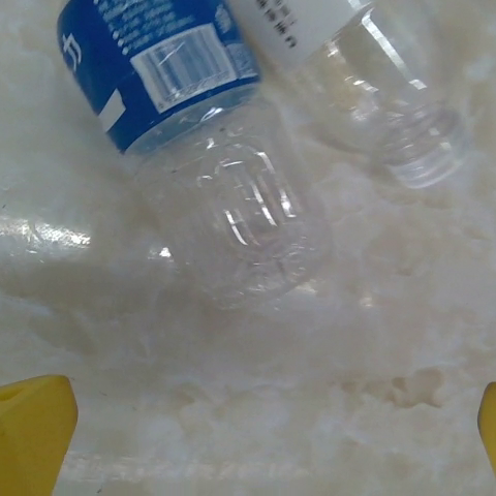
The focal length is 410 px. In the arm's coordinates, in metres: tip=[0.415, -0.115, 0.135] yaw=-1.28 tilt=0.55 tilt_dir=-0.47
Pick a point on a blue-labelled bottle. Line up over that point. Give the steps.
Blue-labelled bottle: pixel (164, 69)
Spot straight below the gripper: (184, 306)
Gap right in the picture ≈ -0.018 m
Gap up in the picture ≈ 0.089 m
Picture right, in the arm's axes = (cos(yaw), sin(yaw)) = (cos(-1.28), sin(-1.28)) = (0.287, -0.958)
Picture up, in the arm's axes = (-sin(yaw), cos(yaw)) = (0.958, 0.287)
Move = gap right · picture right + gap up · picture up = -0.018 · (0.287, -0.958) + 0.089 · (0.958, 0.287) = (0.080, 0.043) m
Target = tip + move = (0.415, -0.115) + (0.080, 0.043) = (0.495, -0.072) m
Length of the move = √(0.080² + 0.043²) = 0.091 m
Already lined up (within 0.02 m)? 0.091 ≥ 0.02, so no
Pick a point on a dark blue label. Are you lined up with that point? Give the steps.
Dark blue label: pixel (147, 59)
Spot straight below the gripper: (184, 306)
Gap right in the picture ≈ -0.024 m
Gap up in the picture ≈ 0.092 m
Picture right, in the arm's axes = (cos(yaw), sin(yaw)) = (cos(-1.28), sin(-1.28)) = (0.287, -0.958)
Picture up, in the arm's axes = (-sin(yaw), cos(yaw)) = (0.958, 0.287)
Move = gap right · picture right + gap up · picture up = -0.024 · (0.287, -0.958) + 0.092 · (0.958, 0.287) = (0.081, 0.049) m
Target = tip + move = (0.415, -0.115) + (0.081, 0.049) = (0.496, -0.066) m
Length of the move = √(0.081² + 0.049²) = 0.095 m
Lined up (within 0.02 m)? 0.095 ≥ 0.02, so no
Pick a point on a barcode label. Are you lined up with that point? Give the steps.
Barcode label: pixel (185, 66)
Spot straight below the gripper: (184, 306)
Gap right in the picture ≈ -0.012 m
Gap up in the picture ≈ 0.090 m
Picture right, in the arm's axes = (cos(yaw), sin(yaw)) = (cos(-1.28), sin(-1.28)) = (0.287, -0.958)
Picture up, in the arm's axes = (-sin(yaw), cos(yaw)) = (0.958, 0.287)
Move = gap right · picture right + gap up · picture up = -0.012 · (0.287, -0.958) + 0.090 · (0.958, 0.287) = (0.083, 0.037) m
Target = tip + move = (0.415, -0.115) + (0.083, 0.037) = (0.498, -0.078) m
Length of the move = √(0.083² + 0.037²) = 0.091 m
Lined up (within 0.02 m)? 0.091 ≥ 0.02, so no
